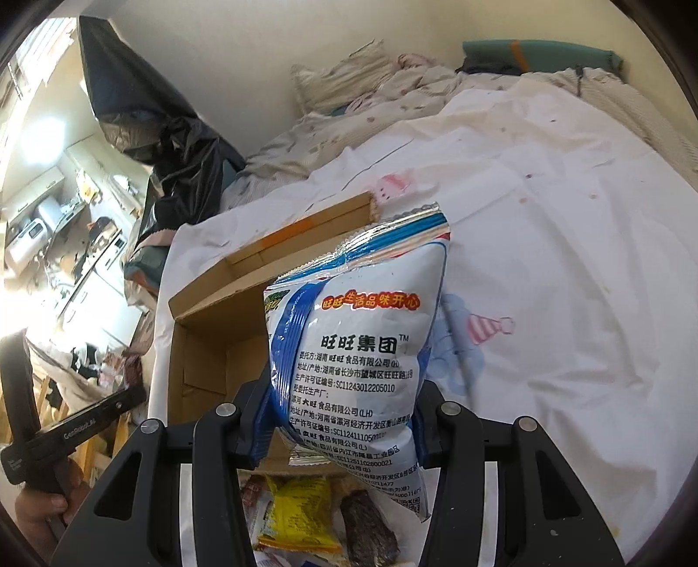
- Between pixel x=154, y=105 and pixel x=473, y=397, which is further from where the shot was taken? Tell me briefly.
- It's pixel x=154, y=105.
- is the camera less than 12 centimetres away from pixel x=339, y=443
Reply YES or NO.
- YES
- is the camera less than 49 centimetres away from pixel x=314, y=478
Reply YES or NO.
- YES
- I need to know: is pixel x=477, y=492 nearer the camera than pixel x=469, y=167 is? Reply YES or NO.
- YES
